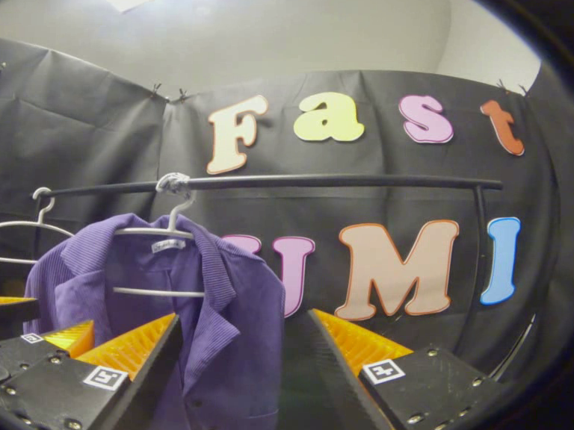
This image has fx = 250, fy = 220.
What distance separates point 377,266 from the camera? 57.6 centimetres.
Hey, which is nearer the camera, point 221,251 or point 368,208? Point 221,251.
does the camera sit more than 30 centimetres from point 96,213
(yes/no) Yes.
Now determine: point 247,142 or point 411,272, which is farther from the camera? Point 247,142.
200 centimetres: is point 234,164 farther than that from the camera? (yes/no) No.
